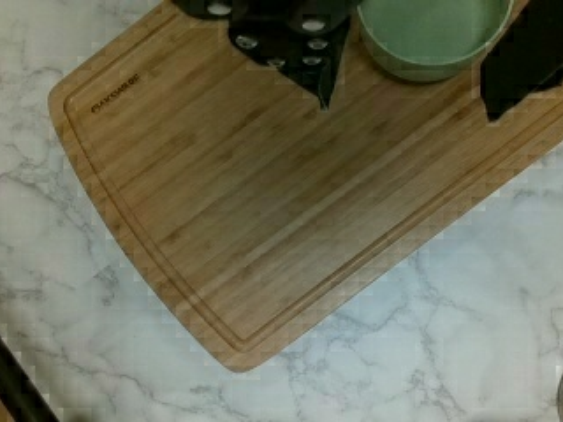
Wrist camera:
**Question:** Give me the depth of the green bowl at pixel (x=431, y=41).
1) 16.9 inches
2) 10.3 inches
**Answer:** 1

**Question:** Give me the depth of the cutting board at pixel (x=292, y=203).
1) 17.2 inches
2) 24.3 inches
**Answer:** 1

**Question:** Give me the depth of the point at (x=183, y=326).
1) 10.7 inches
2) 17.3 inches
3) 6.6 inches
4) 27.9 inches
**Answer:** 2

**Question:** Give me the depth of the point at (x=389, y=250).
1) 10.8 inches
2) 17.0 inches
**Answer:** 2

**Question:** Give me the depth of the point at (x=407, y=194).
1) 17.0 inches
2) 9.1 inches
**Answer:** 1

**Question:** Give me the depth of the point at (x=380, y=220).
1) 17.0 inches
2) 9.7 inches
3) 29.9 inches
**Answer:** 1

